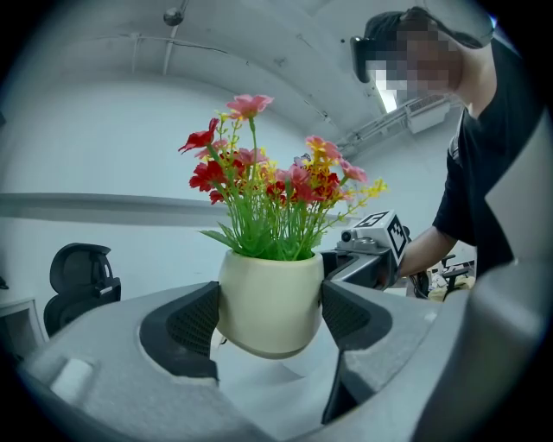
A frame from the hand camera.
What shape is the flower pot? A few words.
Rounded, with a wide open top
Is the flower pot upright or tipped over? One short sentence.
The flower pot is upright.
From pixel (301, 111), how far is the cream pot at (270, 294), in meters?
2.50
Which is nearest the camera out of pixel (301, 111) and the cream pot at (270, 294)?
cream pot at (270, 294)
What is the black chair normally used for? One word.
Sitting
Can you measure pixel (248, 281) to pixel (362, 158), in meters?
3.83
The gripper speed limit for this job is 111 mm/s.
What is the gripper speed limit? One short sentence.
The gripper speed limit is 111 mm/s.
